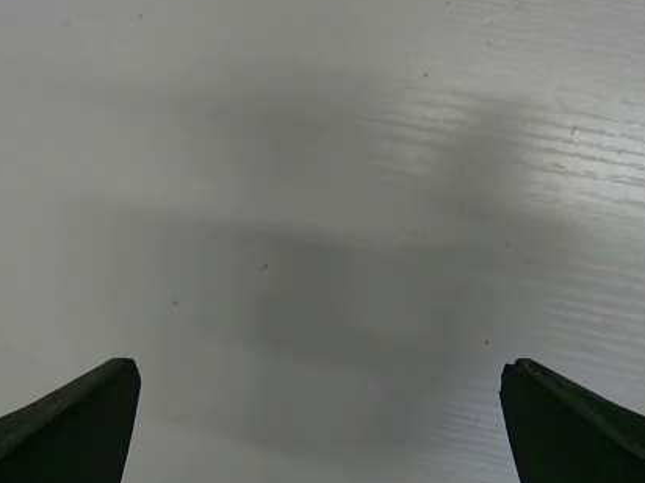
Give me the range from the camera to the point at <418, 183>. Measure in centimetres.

21.2 centimetres

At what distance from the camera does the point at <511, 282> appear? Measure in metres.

0.208 metres

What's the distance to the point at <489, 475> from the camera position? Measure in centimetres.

21.8 centimetres

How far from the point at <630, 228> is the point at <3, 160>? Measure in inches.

9.3 inches

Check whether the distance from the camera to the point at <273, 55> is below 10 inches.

Yes

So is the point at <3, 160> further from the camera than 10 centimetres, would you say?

Yes

